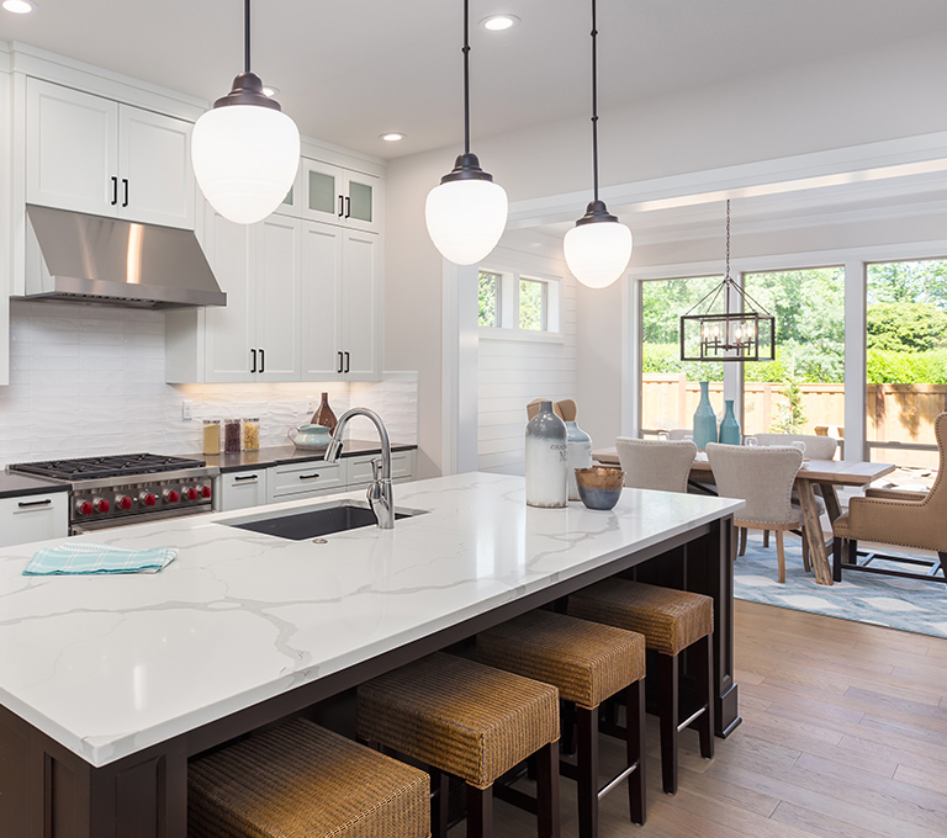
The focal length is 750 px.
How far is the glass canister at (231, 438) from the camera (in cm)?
448.4
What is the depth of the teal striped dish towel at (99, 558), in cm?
174.3
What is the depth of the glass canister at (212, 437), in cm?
435.5
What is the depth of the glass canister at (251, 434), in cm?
460.2
